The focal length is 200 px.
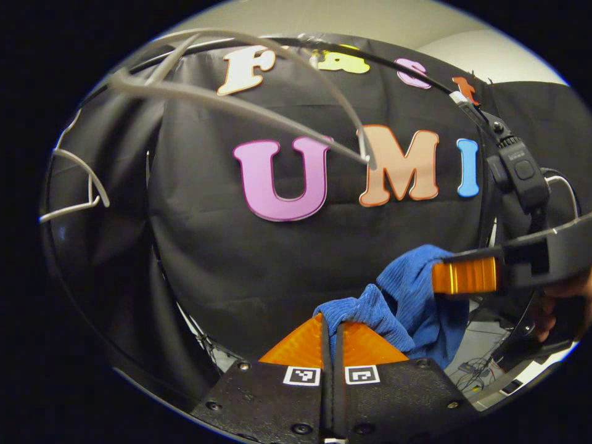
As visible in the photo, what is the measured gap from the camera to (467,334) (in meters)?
0.697

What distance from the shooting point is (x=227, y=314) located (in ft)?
2.033

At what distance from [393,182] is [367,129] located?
0.211m

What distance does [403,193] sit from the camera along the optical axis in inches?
22.71

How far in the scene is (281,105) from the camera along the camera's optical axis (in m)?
0.525

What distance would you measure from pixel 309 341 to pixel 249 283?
572 mm

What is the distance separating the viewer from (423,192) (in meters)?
0.566

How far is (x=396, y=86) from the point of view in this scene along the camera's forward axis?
500 millimetres

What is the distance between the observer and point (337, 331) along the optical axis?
10.7cm

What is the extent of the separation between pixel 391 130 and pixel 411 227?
1.292 feet

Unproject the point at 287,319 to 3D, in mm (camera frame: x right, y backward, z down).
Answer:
(-48, -649, 404)

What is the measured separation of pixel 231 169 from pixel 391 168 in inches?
19.74

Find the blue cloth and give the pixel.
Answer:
(412, 303)

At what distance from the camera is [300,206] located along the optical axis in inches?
24.06

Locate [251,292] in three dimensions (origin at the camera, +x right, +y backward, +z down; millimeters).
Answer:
(-161, -626, 270)
